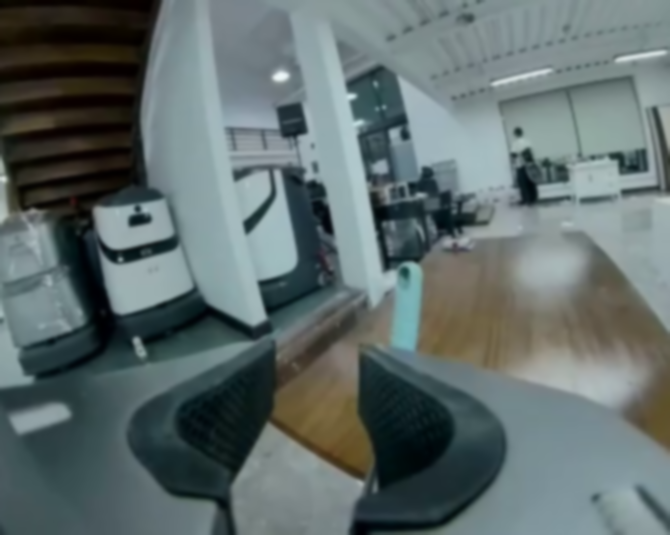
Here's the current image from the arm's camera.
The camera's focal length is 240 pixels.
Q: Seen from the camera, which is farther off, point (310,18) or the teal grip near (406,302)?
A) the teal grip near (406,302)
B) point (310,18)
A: B)
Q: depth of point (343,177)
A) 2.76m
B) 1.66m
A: B)
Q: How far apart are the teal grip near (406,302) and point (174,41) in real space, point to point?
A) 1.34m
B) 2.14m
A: B)
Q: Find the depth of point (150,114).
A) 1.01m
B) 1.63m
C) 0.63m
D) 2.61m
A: B)
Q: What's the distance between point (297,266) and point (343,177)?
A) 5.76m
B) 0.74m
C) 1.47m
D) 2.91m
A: B)
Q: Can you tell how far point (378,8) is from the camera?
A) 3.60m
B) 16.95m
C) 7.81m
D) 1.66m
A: D)
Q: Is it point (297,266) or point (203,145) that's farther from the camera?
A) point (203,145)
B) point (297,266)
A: B)
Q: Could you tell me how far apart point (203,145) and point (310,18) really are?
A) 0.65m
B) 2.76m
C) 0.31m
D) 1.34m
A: D)
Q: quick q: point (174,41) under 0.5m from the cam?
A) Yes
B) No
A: B)
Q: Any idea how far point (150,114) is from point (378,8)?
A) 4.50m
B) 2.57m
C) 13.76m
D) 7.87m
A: B)
